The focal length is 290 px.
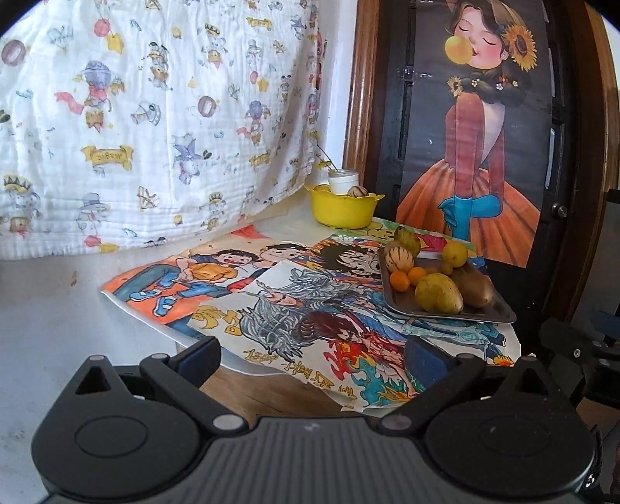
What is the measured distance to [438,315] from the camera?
0.334 meters

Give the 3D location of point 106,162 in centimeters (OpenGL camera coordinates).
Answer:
(-23.7, 12.3, -25.3)

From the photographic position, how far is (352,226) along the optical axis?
2.450ft

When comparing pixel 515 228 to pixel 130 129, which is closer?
pixel 130 129

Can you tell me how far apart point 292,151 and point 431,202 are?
618mm

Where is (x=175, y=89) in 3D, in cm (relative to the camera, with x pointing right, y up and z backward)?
(-18.5, 24.3, -30.2)

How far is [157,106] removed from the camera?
0.947ft

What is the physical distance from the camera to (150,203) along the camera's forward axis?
325 mm

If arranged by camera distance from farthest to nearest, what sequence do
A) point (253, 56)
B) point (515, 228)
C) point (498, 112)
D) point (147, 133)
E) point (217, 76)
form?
point (515, 228), point (498, 112), point (253, 56), point (217, 76), point (147, 133)

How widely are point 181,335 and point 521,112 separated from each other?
1243 millimetres

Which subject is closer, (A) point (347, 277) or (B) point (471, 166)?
(A) point (347, 277)

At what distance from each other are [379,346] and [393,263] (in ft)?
0.716

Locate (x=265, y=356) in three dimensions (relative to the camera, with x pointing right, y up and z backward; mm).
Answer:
(-39, -74, -233)

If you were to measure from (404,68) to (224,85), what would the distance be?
2.804ft

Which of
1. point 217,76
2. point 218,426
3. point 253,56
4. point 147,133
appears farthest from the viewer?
point 253,56

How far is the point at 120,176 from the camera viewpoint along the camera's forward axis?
27.6 cm

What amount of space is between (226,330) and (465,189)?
101.7cm

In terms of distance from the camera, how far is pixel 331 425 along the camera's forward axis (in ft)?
0.193

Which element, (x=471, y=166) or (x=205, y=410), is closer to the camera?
(x=205, y=410)

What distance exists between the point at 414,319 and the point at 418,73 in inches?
39.02

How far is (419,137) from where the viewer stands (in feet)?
3.102

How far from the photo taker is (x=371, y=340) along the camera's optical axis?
287 mm

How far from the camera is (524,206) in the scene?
34.33 inches
